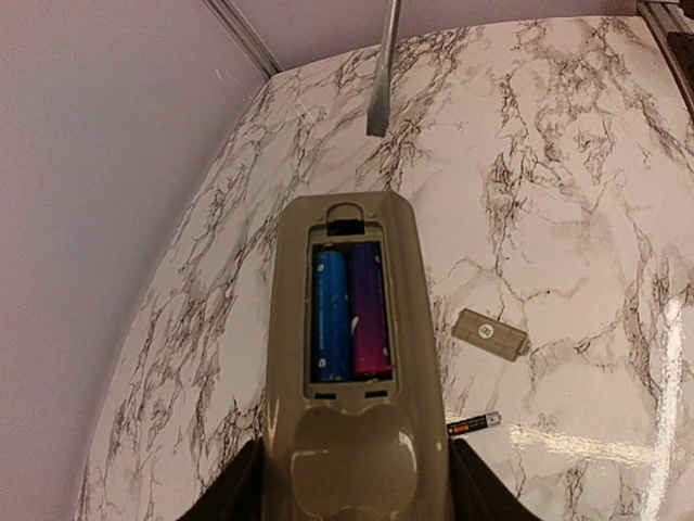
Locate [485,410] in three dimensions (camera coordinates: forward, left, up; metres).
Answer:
(0.235, -0.093, -0.100)

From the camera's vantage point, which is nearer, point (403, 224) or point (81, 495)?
point (403, 224)

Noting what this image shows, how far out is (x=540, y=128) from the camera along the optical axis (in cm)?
32.5

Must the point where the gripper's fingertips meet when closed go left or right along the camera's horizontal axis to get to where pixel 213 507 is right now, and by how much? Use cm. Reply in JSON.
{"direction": "left", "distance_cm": 3.0}

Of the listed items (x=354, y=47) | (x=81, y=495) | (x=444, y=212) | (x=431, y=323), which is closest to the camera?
(x=431, y=323)

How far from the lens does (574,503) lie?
17.5cm

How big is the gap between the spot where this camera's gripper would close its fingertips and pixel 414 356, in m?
0.033

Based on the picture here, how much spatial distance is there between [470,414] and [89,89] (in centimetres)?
64.8

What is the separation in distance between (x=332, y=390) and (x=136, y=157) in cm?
58.7

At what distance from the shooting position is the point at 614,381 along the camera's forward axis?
0.653 ft

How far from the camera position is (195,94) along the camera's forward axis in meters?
0.588

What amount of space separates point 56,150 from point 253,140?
32.4 centimetres

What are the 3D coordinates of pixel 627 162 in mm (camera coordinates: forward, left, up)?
(262, -250, 97)

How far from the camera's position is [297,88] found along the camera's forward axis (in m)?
0.607

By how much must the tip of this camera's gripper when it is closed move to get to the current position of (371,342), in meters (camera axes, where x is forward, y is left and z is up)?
(0.004, -0.004, 0.033)

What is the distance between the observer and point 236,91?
0.665 m

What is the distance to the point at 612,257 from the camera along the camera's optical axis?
0.237m

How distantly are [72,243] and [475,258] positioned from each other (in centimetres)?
53.9

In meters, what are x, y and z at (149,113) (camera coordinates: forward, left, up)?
(0.517, 0.346, 0.261)

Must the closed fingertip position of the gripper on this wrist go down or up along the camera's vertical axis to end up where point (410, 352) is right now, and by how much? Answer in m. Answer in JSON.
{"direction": "up", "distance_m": 0.031}

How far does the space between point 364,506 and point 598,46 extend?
0.532 metres

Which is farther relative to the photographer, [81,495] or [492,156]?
[81,495]

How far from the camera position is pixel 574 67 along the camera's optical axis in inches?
13.41

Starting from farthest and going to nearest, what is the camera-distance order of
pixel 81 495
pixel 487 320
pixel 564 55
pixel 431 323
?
pixel 81 495 → pixel 564 55 → pixel 487 320 → pixel 431 323

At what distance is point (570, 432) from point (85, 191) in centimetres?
64.3

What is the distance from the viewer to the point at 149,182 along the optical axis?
537 mm

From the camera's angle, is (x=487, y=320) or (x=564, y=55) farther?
(x=564, y=55)
